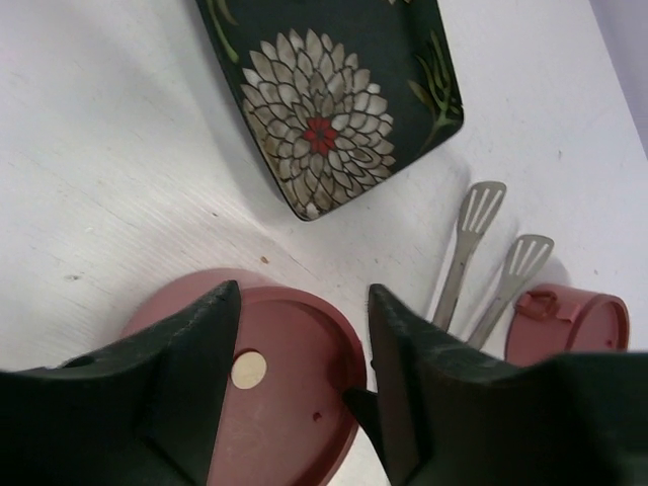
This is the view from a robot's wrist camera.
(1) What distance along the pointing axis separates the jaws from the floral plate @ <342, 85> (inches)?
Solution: 7.8
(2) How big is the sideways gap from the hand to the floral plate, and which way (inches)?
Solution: right: 0.9
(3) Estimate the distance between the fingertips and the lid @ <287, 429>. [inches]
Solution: 5.2
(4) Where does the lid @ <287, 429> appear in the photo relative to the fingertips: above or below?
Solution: below
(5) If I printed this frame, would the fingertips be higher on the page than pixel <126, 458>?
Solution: yes
